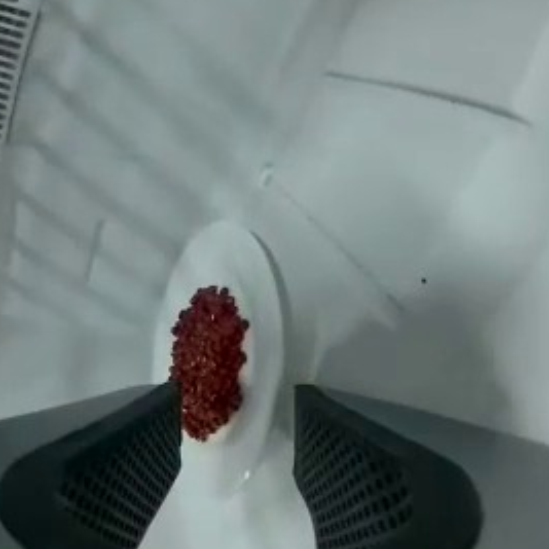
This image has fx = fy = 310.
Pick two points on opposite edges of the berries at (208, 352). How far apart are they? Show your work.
True size ≈ 8.4 cm
Endpoints: (200, 441), (215, 287)
Size in pixels = √((215 - 200)² + (441 - 287)²) = 155 px
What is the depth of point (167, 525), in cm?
14.9
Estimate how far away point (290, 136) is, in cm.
15.3
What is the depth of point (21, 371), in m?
0.183
